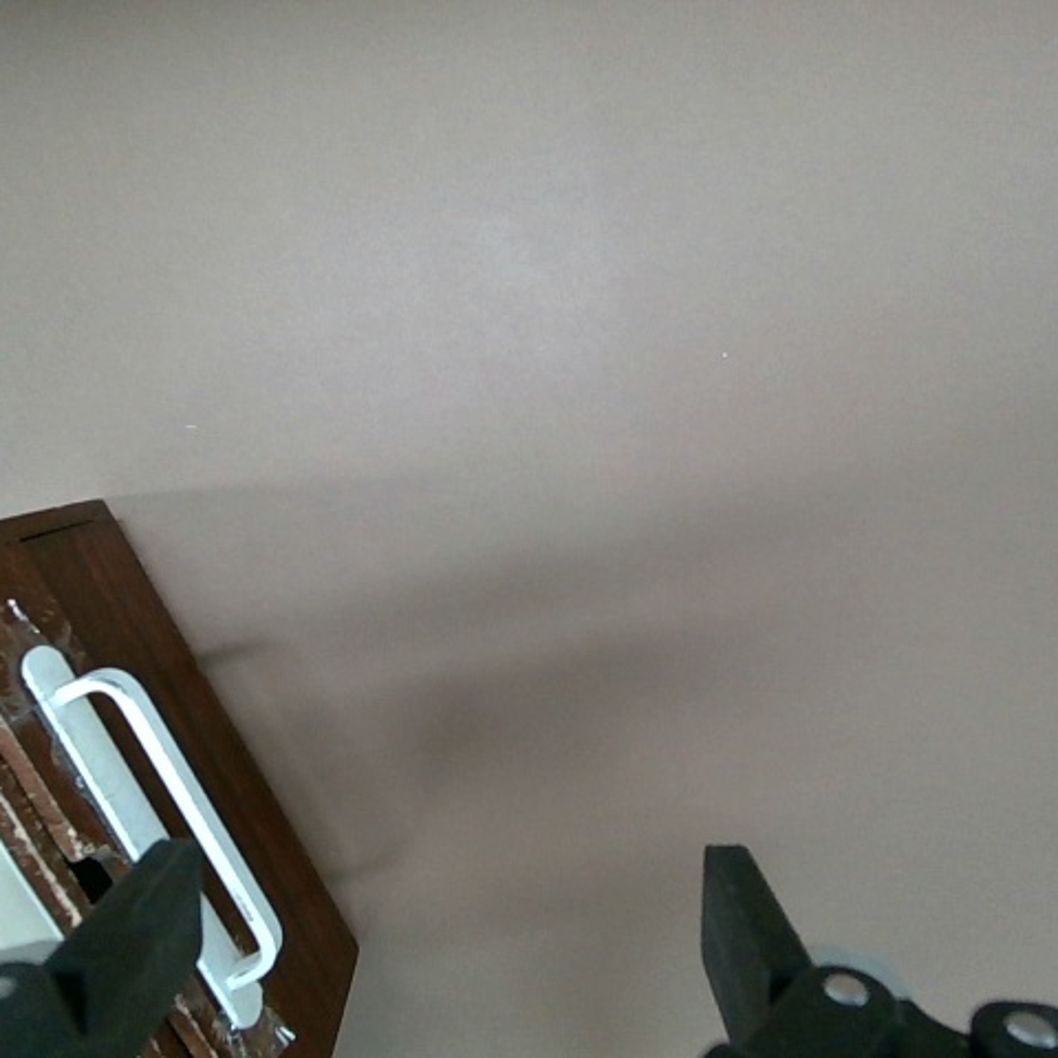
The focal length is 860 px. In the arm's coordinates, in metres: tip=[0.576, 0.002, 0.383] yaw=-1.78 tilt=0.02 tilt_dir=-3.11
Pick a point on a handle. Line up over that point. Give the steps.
Handle: pixel (230, 975)
Spot straight below the gripper: (483, 510)
Offset right in the picture: about -0.124 m
Offset up in the picture: about -0.205 m
Picture right, in the arm's axes = (cos(yaw), sin(yaw)) = (cos(-1.78), sin(-1.78)) = (-0.208, -0.978)
Picture up, in the arm's axes = (-sin(yaw), cos(yaw)) = (0.978, -0.208)
Move = offset right * picture right + offset up * picture up = -0.124 * (-0.208, -0.978) + (-0.205) * (0.978, -0.208) = (-0.175, 0.164) m
Goal = tip + move = (0.576, 0.002) + (-0.175, 0.164) = (0.401, 0.166) m
Distance to move = sqrt((-0.175)^2 + 0.164^2) = 0.240 m
Lined up to begin with (within 0.02 m)? 0.240 >= 0.02, so no
